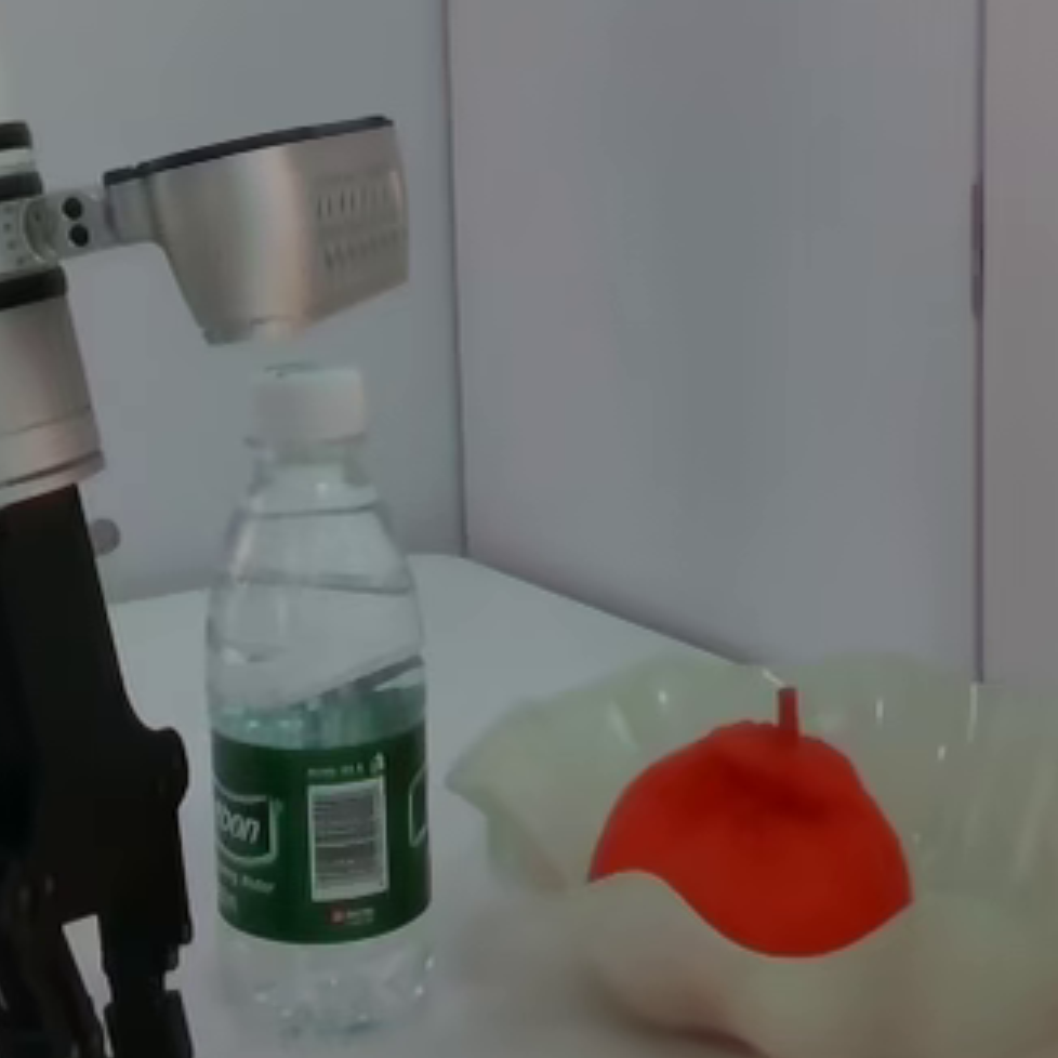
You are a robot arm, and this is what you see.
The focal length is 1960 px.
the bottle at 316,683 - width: 57 mm
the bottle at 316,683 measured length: 180 mm
